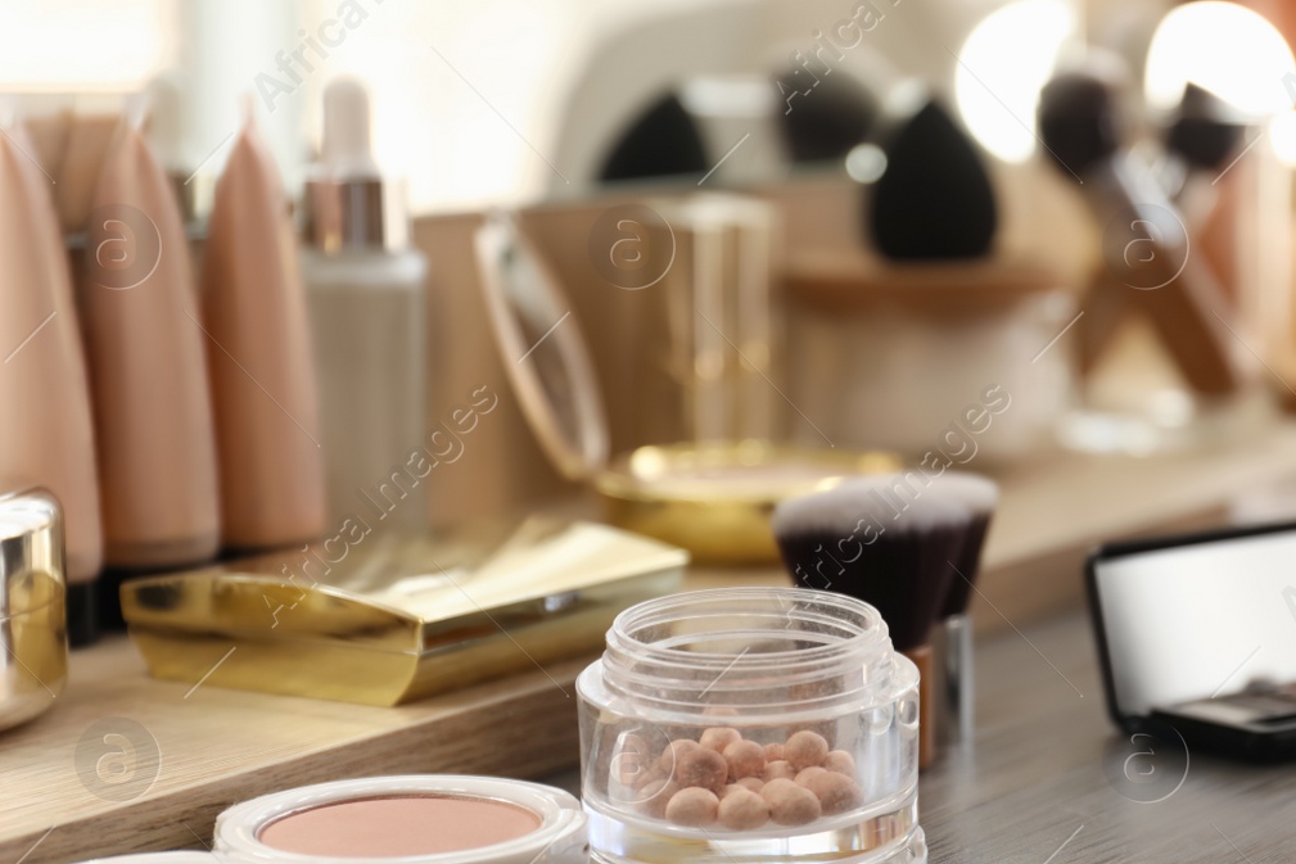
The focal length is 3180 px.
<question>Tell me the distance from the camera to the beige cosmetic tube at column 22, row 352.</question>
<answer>I'd say 0.605 metres.</answer>
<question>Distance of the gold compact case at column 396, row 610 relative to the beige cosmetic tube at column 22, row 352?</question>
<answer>Roughly 0.091 metres in a straight line.</answer>
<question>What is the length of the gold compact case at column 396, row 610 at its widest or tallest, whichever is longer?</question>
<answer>Around 0.104 metres long.</answer>
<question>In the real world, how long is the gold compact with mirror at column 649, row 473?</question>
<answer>Around 0.091 metres long.</answer>
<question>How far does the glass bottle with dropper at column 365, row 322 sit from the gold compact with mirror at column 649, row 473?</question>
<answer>Best guess: 0.087 metres.</answer>
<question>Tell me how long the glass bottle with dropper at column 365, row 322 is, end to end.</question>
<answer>It measures roughly 0.095 metres.</answer>
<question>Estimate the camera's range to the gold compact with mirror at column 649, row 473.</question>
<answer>Looks like 0.725 metres.</answer>
